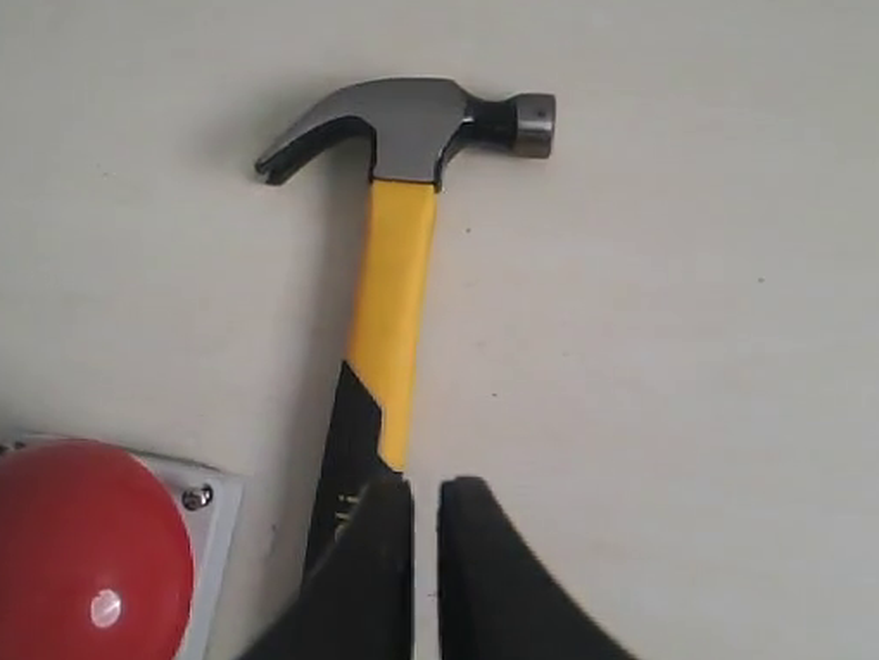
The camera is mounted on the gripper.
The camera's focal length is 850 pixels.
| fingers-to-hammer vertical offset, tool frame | Up 29 millimeters. |
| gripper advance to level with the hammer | 210 millimeters. |
